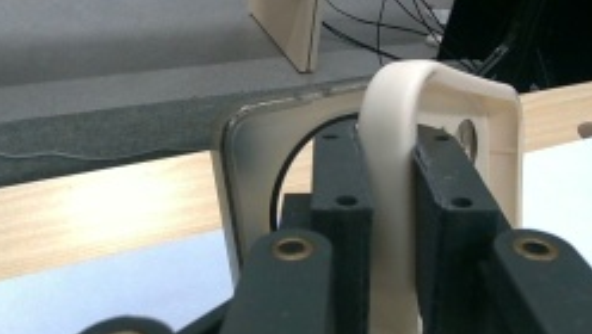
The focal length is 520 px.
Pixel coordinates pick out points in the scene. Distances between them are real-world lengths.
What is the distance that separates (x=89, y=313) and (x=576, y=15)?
55.98 inches

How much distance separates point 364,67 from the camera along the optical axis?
1879 millimetres

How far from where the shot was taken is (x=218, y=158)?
126 millimetres

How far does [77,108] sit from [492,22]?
1253mm

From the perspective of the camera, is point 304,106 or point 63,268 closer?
point 304,106

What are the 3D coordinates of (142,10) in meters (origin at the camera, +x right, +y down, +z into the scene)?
(-0.639, -0.656, 2.179)

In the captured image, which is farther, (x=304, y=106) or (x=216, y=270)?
(x=216, y=270)

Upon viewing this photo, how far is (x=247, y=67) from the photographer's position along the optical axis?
185.5 cm

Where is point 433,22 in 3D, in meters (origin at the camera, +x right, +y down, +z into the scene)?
(0.505, -0.531, 1.840)

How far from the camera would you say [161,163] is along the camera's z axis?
37.2cm

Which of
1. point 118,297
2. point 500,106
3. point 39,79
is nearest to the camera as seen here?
point 500,106

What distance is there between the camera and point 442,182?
0.274 ft

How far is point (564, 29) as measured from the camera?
4.419 ft

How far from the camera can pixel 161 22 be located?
209.8cm

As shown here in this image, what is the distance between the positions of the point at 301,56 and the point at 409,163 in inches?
69.43

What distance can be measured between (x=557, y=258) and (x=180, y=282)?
0.22 metres

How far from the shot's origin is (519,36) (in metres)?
1.40

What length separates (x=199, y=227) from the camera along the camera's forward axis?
32.7 centimetres

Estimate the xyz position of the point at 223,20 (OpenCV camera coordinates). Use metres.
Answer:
(-0.300, -0.614, 2.156)

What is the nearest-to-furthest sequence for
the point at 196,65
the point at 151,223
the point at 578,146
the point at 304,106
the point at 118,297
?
the point at 304,106 < the point at 118,297 < the point at 151,223 < the point at 578,146 < the point at 196,65

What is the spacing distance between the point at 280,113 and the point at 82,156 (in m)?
1.40

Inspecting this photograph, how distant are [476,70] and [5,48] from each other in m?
1.58

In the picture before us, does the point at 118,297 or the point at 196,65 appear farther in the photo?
the point at 196,65
